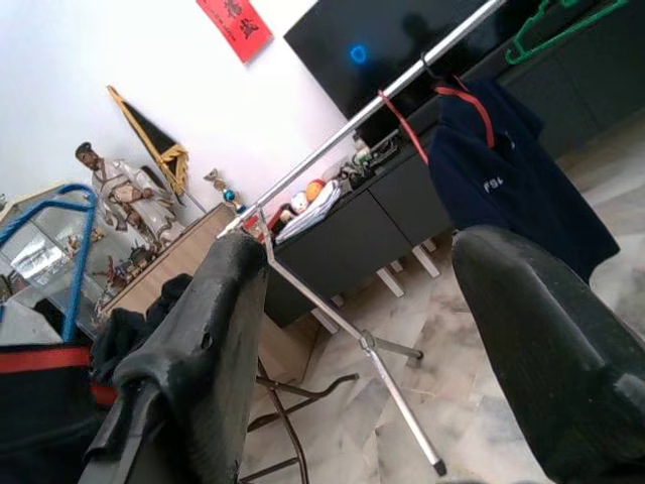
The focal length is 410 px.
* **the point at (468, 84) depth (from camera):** 0.83 m
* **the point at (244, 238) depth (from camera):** 0.10 m
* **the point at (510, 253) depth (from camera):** 0.08 m
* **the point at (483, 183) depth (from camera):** 0.82 m
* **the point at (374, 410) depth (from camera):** 1.33 m
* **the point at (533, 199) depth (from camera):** 0.86 m
